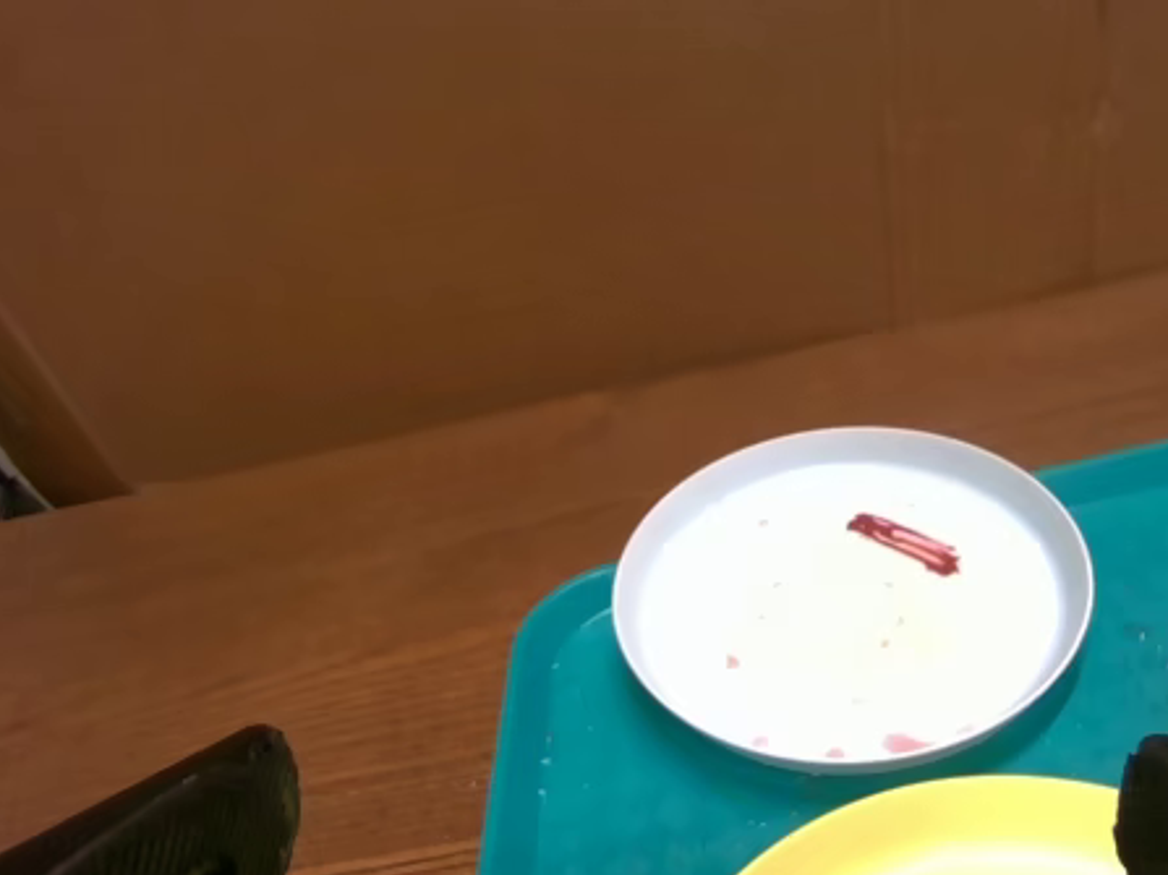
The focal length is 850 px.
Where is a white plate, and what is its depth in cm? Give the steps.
Position in the image: (855, 594)
Opposite edges: (614, 611), (1094, 587)
Size in pixels = √((1094 − 614)² + (611 − 587)²) = 481 px
True size ≈ 18.4 cm
Distance = focal length × true size / size in pixels = 850 × 18.4 / 481 = 32.5 cm
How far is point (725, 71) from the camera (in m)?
0.519
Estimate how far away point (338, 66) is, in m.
0.518
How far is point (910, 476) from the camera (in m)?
0.394
